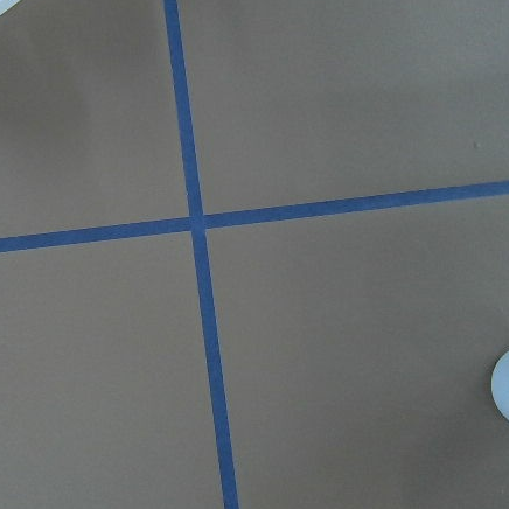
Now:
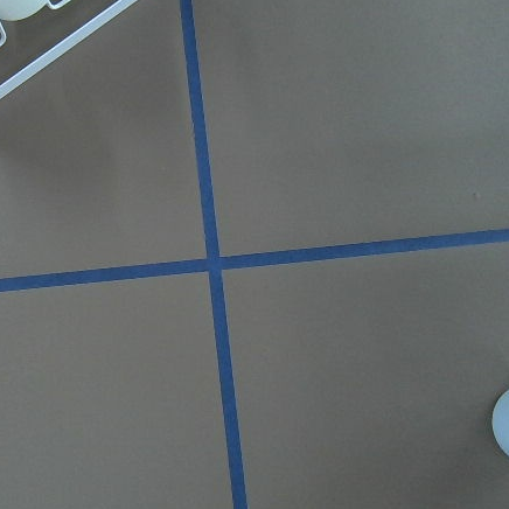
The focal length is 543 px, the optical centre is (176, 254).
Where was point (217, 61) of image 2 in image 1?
[198, 0]
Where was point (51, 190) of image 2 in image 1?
[20, 145]
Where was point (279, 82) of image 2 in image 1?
[266, 23]
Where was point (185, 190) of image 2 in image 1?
[165, 144]
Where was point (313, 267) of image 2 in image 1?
[303, 225]
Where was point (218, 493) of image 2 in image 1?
[205, 463]
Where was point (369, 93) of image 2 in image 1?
[363, 35]
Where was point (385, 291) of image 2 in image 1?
[380, 249]
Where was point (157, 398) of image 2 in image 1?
[138, 366]
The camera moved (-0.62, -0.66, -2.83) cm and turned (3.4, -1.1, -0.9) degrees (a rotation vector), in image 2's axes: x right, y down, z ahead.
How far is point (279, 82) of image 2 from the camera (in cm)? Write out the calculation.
In image 1: (266, 23)
Lens distortion: small
Without the rotation = (266, 23) rotated by (-3.4, 1.1, 0.9) degrees = (278, 61)
Shift in y = 61 - 82 = -21 px
Pixels from centre = 61 - 254 = -193 px
Depth = (focal length * move down - pixels from centre * move ahead) / shift = (543 * (-0.66) - (-193) * (-2.83)) / (-21) = (-358.38 - 546.19) / (-21) = -904.57 / (-21) = 43.1 cm
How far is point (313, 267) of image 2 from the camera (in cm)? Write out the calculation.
In image 1: (303, 225)
Lens distortion: small
Without the rotation = (303, 225) rotated by (-3.4, 1.1, 0.9) degrees = (314, 259)
Shift in y = 259 - 267 = -8 px, too small to triangulate
Depth by eye ~ 41.1 cm
